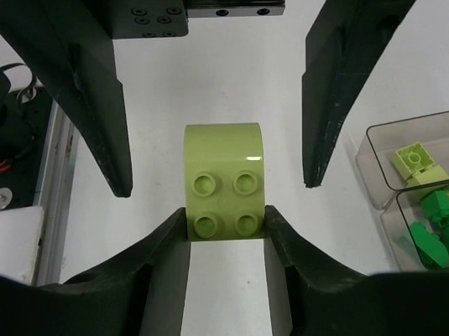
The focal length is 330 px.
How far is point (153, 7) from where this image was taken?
5.60 inches

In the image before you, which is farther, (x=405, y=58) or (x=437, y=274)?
(x=405, y=58)

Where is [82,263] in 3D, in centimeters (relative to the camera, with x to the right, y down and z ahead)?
(-16.5, 11.0, 39.0)

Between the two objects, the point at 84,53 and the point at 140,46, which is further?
the point at 140,46

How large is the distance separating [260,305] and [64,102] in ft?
0.950

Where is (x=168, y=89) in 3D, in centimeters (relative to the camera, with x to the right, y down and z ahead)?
(-8.2, -11.6, 49.2)

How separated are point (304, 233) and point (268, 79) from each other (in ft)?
0.751

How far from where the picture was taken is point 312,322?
0.160 feet

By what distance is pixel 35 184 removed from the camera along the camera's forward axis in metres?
0.445

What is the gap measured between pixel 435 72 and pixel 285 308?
1.590 ft

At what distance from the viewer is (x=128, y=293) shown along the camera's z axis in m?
0.066

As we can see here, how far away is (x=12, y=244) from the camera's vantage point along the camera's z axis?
16.23 inches

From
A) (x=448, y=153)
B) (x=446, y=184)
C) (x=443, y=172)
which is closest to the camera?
(x=446, y=184)

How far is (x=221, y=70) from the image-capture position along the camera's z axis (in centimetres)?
49.5

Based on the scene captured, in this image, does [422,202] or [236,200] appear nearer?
[236,200]

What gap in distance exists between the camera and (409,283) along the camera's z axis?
0.105 ft

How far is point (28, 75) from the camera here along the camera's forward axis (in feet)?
1.789

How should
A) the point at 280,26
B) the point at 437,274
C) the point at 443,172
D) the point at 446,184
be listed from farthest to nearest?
the point at 280,26
the point at 443,172
the point at 446,184
the point at 437,274

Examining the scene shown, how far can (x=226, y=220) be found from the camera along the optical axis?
0.446ft

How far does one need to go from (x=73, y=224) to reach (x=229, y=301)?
8.48 inches

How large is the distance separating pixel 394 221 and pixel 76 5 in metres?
0.337

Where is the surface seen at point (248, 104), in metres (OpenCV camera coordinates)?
(0.034, -0.088, 0.460)
